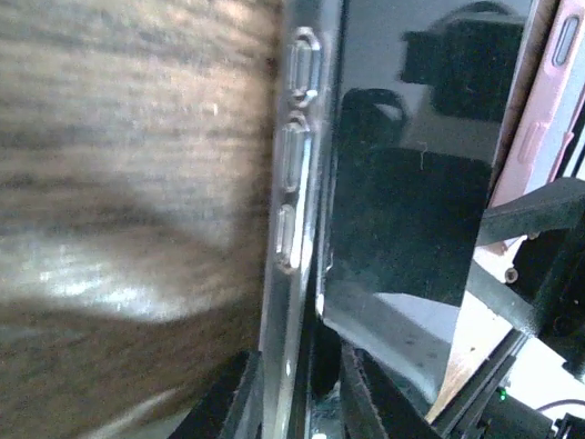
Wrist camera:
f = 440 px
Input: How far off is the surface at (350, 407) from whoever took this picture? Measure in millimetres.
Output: 79 millimetres.
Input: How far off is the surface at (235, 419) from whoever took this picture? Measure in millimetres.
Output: 67 millimetres.
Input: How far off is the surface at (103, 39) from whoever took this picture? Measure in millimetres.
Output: 49 millimetres.
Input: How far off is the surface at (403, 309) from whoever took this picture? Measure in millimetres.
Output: 112 millimetres.
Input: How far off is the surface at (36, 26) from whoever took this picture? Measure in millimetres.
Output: 44 millimetres.
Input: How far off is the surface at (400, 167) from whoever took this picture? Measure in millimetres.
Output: 93 millimetres.
